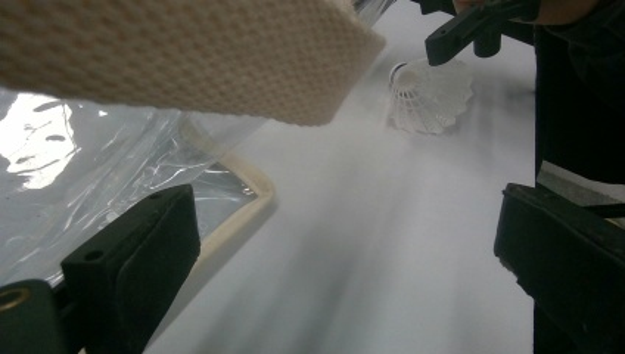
1. depth from camera for the point at [134, 280]
Roughly is fine.
It's roughly 61 millimeters from the lens.
2. What depth does the camera see the point at [282, 139] at? Roughly is fine.
217 millimeters, roughly.
3. What is the distance between the camera and the point at [398, 322]? Roughly is fine.
Roughly 145 millimeters.
4. Tell me how far into the scene the point at [472, 239] sits, measured from the camera. Roughly is fine.
Around 190 millimeters.
5. How far away does the point at [46, 195] sit from the point where this was shot? Roughly is fine.
Its depth is about 149 millimeters.
6. the depth at the point at [148, 134]? Roughly is fine.
Approximately 191 millimeters.
7. Please tell me the depth of the point at [274, 292] as seen from the camera. Roughly is fine.
Roughly 142 millimeters.
8. what is distance between the point at [398, 322] and the point at [134, 280]
Roughly is fine.
Straight line: 121 millimeters.
